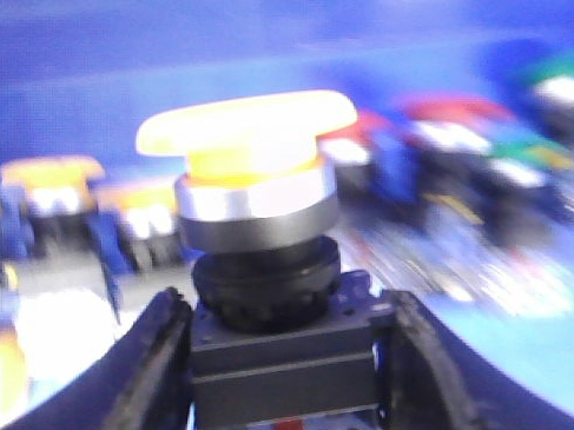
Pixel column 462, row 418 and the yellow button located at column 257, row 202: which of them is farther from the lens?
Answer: The yellow button located at column 257, row 202.
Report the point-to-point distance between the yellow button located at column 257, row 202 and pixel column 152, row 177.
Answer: 16.5cm
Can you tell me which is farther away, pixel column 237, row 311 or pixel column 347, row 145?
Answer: I'd go with pixel column 347, row 145.
